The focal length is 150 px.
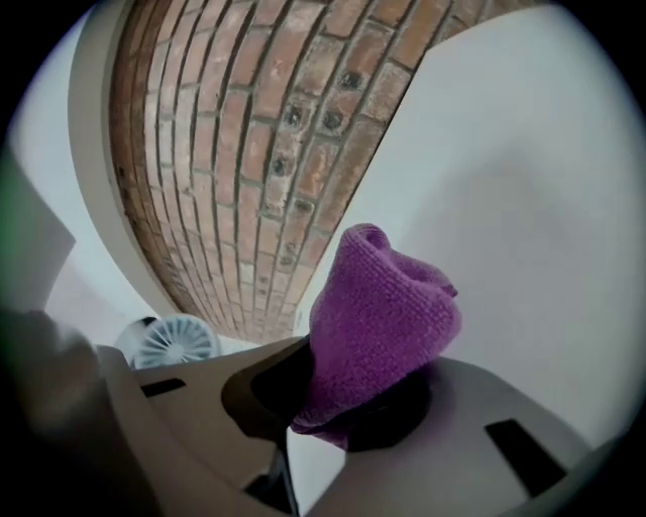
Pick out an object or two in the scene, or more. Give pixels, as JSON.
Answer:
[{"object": "purple cloth", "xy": [379, 313]}, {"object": "small white fan", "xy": [174, 341]}]

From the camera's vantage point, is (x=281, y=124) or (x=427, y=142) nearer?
(x=427, y=142)

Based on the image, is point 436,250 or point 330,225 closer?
point 436,250

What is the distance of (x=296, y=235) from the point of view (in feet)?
1.187

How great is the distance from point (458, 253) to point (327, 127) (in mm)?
263

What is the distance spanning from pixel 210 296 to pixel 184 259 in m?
0.235

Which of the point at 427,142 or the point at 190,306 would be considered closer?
the point at 427,142

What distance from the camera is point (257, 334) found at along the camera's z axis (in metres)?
0.909

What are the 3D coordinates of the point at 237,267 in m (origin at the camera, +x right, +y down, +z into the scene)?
(-0.282, 0.016, 0.444)

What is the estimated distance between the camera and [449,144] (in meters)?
0.105

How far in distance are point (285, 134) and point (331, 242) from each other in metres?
0.244

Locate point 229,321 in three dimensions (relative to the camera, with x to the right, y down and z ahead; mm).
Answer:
(-577, 355, 785)

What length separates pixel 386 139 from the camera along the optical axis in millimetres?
205

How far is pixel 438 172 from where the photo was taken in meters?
0.119

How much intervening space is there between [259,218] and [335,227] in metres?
0.176

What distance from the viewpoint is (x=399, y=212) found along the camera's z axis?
16.9 cm

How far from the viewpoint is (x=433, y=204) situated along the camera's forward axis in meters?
0.124

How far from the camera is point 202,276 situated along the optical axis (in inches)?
19.17
